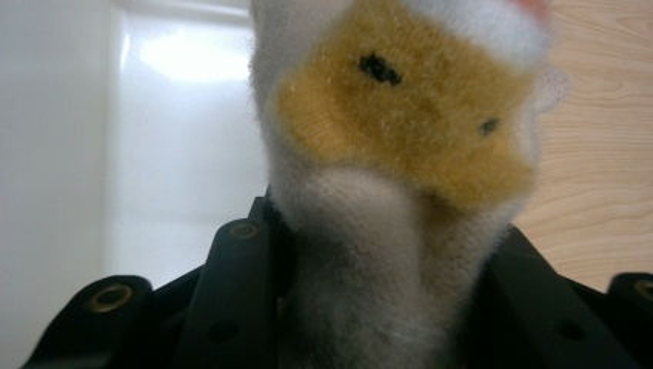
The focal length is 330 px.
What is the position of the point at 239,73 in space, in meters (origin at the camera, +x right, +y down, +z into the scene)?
(-0.058, -0.075, 0.225)

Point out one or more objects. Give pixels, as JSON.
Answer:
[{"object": "plush", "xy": [399, 122]}]

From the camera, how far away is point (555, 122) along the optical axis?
294mm

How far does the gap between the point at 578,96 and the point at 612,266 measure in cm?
16.0

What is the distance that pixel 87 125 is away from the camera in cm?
20.4

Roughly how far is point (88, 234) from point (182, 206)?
0.186ft

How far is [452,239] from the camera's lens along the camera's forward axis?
0.202 feet

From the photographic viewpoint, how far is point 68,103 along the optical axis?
0.657 ft

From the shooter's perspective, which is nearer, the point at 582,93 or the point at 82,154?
the point at 82,154

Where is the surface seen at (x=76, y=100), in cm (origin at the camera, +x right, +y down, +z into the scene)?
(-15.2, -5.1, 20.1)

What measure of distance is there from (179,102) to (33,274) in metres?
0.132

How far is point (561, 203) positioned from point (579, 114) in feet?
0.279

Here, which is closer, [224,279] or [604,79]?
[224,279]

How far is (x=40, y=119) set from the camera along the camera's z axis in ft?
0.641

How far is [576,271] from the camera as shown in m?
0.293

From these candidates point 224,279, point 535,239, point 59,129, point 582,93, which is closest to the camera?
point 224,279

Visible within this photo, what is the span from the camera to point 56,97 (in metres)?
0.198

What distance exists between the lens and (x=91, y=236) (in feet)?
0.668
